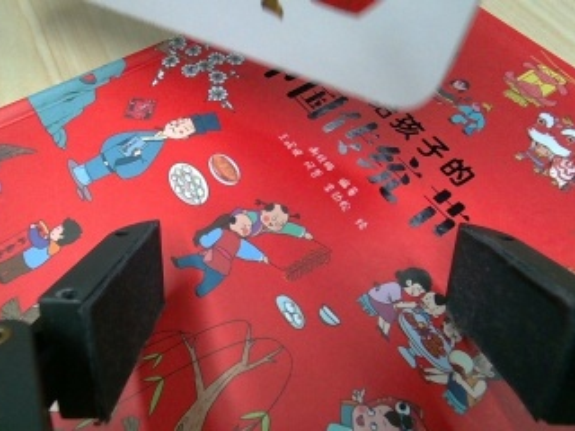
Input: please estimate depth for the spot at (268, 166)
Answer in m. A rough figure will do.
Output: It's roughly 0.12 m from the lens.
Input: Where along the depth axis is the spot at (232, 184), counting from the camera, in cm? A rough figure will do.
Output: 12 cm from the camera.
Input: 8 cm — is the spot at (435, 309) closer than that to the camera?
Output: no
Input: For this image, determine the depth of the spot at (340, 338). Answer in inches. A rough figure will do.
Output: I'd say 4 in.
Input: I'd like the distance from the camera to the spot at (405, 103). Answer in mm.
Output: It's roughly 100 mm from the lens.
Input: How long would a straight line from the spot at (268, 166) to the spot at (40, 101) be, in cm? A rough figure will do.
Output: I'd say 9 cm.
